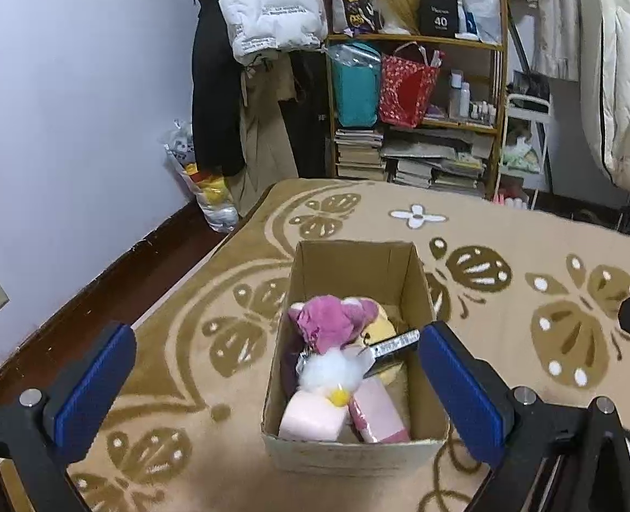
<question>Seen from the camera, which is farther off, the point at 393,344 or the pale pink roll at 310,422? Answer in a sentence.</question>
<answer>Between the point at 393,344 and the pale pink roll at 310,422, the object deeper in the scene is the point at 393,344.</answer>
<question>Depth estimate for the yellow beak at 339,397, please. Use cm. Answer in a sentence.</question>
<answer>From the viewpoint of this photo, the yellow beak at 339,397 is 27.3 cm away.</answer>
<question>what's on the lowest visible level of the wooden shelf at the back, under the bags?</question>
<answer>stacks of books or papers</answer>
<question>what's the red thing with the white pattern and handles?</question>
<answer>it's a red patterned bag sitting on the shelf.</answer>
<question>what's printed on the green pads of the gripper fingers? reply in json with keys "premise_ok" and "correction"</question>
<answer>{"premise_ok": false, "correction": "the gripper pads are blue, not green, and no print can be made out on them"}</answer>
